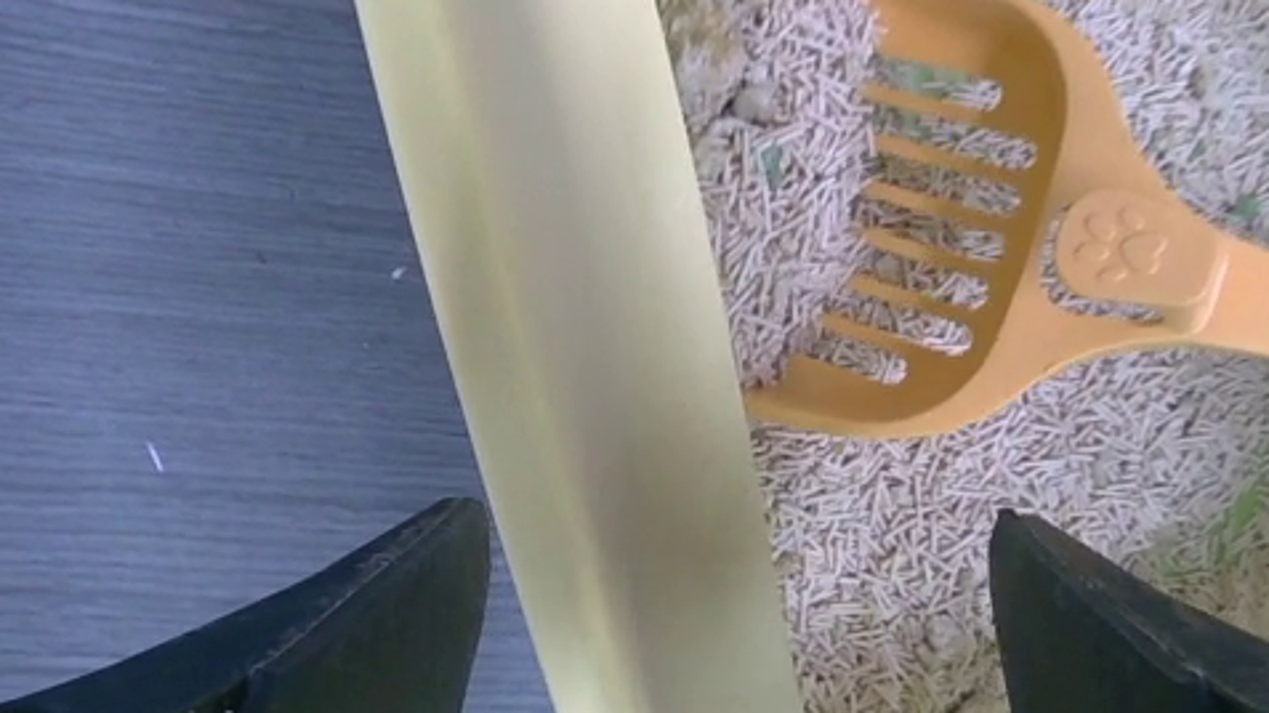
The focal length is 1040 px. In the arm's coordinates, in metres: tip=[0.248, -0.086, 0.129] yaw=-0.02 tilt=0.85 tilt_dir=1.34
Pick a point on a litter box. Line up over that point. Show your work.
Litter box: at (647, 701)
Where the gripper would land: (734, 525)
Gap right in the picture ≈ -0.014 m
Gap up in the picture ≈ -0.019 m
Picture right, in the arm's axes = (cos(yaw), sin(yaw)) = (cos(-0.02), sin(-0.02)) = (1.000, -0.020)
Picture up, in the arm's axes = (-sin(yaw), cos(yaw)) = (0.020, 1.000)
Move = gap right · picture right + gap up · picture up = -0.014 · (1.000, -0.020) + (-0.019) · (0.020, 1.000) = (-0.014, -0.019) m
New position = tip + move = (0.248, -0.086) + (-0.014, -0.019) = (0.234, -0.105) m
Length of the move = √((-0.014)² + (-0.019)²) = 0.024 m
Already lined up (within 0.02 m)? 0.024 ≥ 0.02, so no
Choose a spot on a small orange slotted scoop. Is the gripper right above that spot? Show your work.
Small orange slotted scoop: at (1209, 307)
Where the gripper would land: (734, 525)
Gap right in the picture ≈ 0.100 m
Gap up in the picture ≈ 0.035 m
Picture right, in the arm's axes = (cos(yaw), sin(yaw)) = (cos(-0.02), sin(-0.02)) = (1.000, -0.020)
Picture up, in the arm's axes = (-sin(yaw), cos(yaw)) = (0.020, 1.000)
Move = gap right · picture right + gap up · picture up = 0.100 · (1.000, -0.020) + 0.035 · (0.020, 1.000) = (0.101, 0.033) m
New position = tip + move = (0.248, -0.086) + (0.101, 0.033) = (0.349, -0.053) m
Length of the move = √(0.101² + 0.033²) = 0.106 m
Lined up (within 0.02 m)? 0.106 ≥ 0.02, so no
